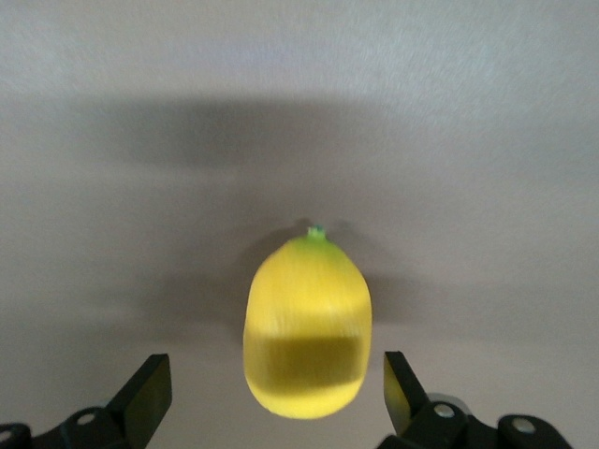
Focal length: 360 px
Question: Looking at the lemon, how wide is it? Use a full sentence.
Answer: The estimated width of the lemon is 55 millimetres.

Question: Can you estimate how long the lemon is? Use a full sentence.
Answer: The real-world length of the lemon comes to approximately 83 millimetres.

Question: Say the depth of the lemon. Use a full sentence.
Answer: The camera is separated from the lemon by 145 millimetres.

